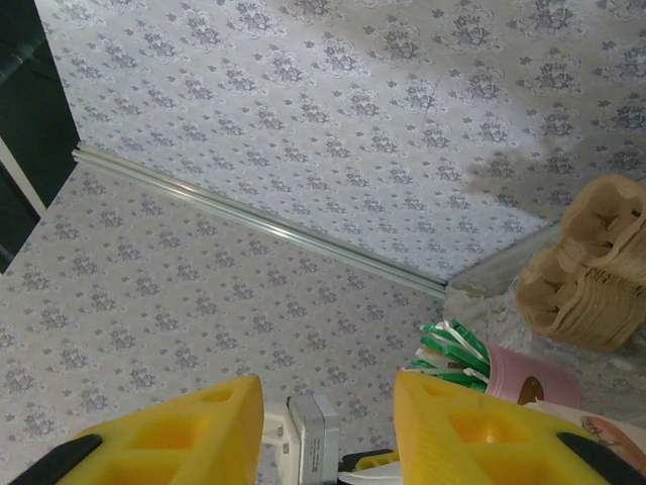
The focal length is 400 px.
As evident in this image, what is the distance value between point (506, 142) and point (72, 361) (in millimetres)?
858

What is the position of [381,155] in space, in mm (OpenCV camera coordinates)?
(101, -157, 704)

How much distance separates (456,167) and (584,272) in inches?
11.33

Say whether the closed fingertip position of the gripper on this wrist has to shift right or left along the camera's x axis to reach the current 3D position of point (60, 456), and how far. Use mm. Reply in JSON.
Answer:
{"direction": "left", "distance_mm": 41}

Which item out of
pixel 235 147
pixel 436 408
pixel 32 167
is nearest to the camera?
pixel 436 408

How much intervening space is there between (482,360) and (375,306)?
446mm

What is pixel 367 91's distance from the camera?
1.949 feet

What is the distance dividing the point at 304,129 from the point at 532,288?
44.5cm

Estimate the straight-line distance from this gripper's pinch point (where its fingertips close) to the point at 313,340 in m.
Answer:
0.835

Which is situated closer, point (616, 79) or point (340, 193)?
point (616, 79)

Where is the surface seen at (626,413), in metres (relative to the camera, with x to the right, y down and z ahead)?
(0.386, 0.218, 0.500)

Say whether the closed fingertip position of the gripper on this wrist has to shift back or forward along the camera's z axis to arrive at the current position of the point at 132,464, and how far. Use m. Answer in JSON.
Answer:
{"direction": "back", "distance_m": 0.035}

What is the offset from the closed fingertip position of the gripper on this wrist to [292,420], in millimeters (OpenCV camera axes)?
(-21, 73, 146)

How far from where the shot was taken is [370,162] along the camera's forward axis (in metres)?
0.725

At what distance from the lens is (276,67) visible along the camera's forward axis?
59.2cm

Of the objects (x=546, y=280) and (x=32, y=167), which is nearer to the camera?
(x=546, y=280)

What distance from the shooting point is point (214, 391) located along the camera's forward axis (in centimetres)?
8.1

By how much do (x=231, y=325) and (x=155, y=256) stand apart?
22.6 centimetres

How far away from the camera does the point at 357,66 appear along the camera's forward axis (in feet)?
1.839

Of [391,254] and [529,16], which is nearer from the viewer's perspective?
[529,16]

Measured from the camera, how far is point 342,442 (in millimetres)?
837

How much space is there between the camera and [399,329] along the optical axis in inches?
38.96

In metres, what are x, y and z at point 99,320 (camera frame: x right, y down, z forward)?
(-0.446, 0.154, 0.775)

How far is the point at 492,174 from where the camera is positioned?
0.684m

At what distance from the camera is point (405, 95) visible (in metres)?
0.585

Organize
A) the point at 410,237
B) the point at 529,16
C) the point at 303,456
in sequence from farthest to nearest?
the point at 410,237
the point at 529,16
the point at 303,456

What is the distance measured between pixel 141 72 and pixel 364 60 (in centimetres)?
38.0
